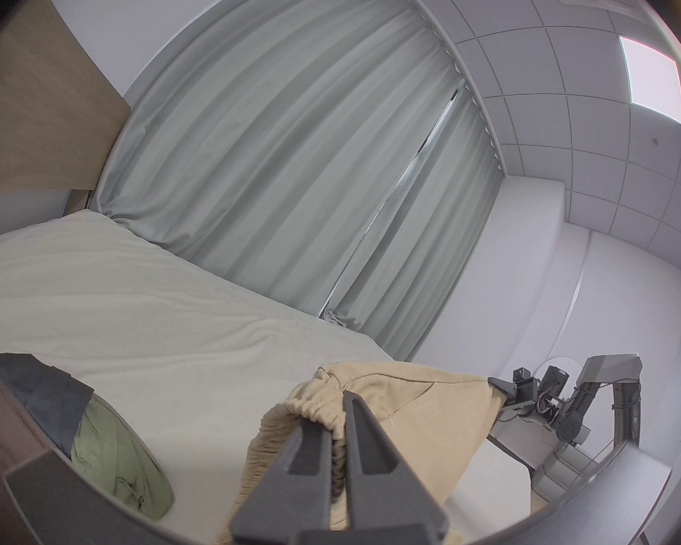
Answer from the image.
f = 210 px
[request] How far does pixel 452,336 lie from the point of view of this shot? Don't use digits.
[reply] One thousand nine hundred eighty-eight millimetres
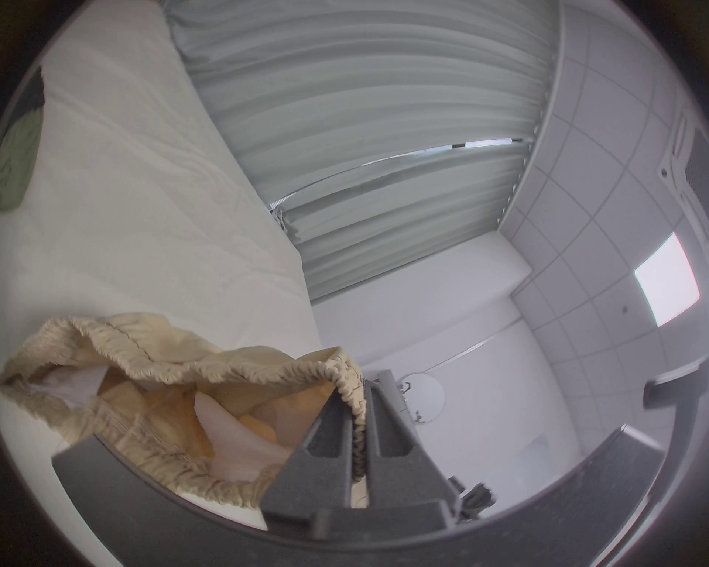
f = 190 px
[request] How far does pixel 271,239 lie from the point of view of this shot? Don't use digits.
[reply] One thousand thirty-six millimetres
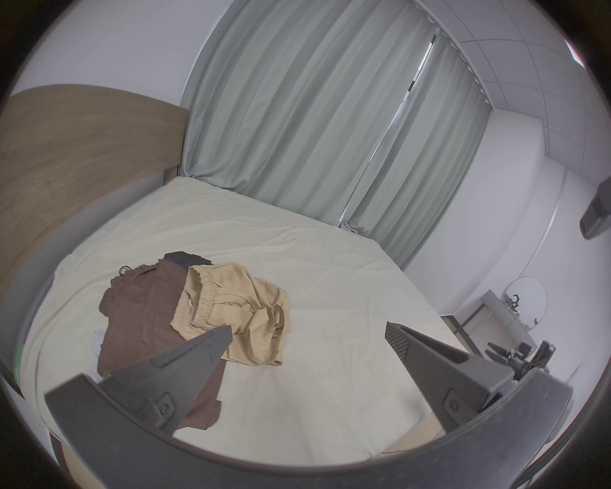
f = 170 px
[request] How far does pixel 240,296 lie from the point of view of this shot? Don't use digits.
[reply] Three hundred forty-six millimetres
